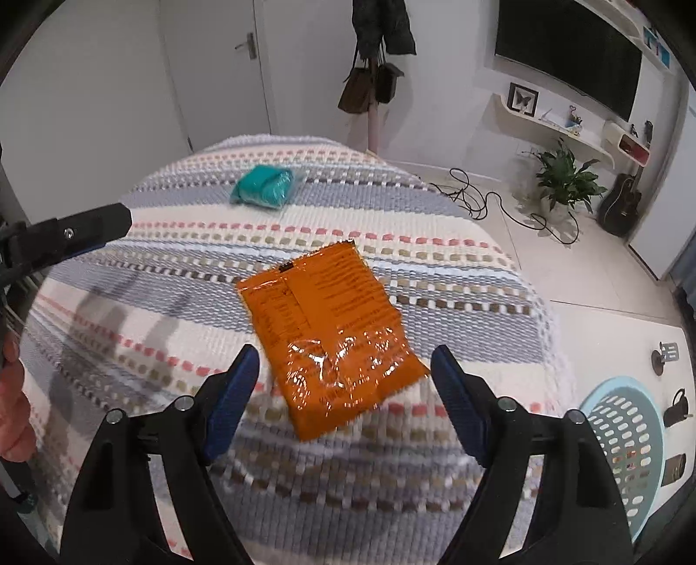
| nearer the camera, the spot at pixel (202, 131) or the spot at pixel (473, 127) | The spot at pixel (473, 127) |
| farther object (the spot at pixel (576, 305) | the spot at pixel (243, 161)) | The spot at pixel (576, 305) |
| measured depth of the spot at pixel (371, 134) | 4.2 feet |
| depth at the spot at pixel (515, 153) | 4.3 feet |
